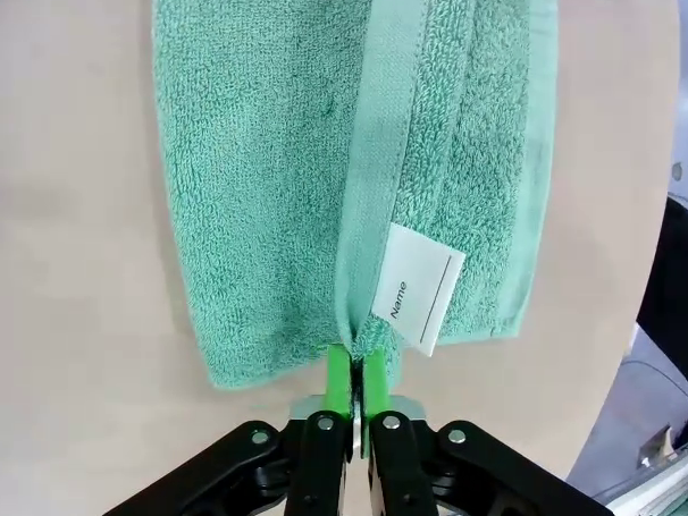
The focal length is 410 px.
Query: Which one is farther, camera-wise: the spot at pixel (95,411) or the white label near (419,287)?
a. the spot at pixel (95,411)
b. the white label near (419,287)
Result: a.
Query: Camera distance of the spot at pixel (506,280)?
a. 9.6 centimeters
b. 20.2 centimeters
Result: b.
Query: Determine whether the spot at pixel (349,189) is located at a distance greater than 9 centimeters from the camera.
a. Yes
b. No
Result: a.
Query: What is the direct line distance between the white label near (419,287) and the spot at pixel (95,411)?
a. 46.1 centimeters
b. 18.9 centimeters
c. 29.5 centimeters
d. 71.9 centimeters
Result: b.
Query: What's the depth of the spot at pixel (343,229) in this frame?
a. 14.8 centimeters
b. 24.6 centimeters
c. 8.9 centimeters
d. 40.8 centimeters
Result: a.
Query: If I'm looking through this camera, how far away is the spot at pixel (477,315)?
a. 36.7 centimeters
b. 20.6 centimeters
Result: b.
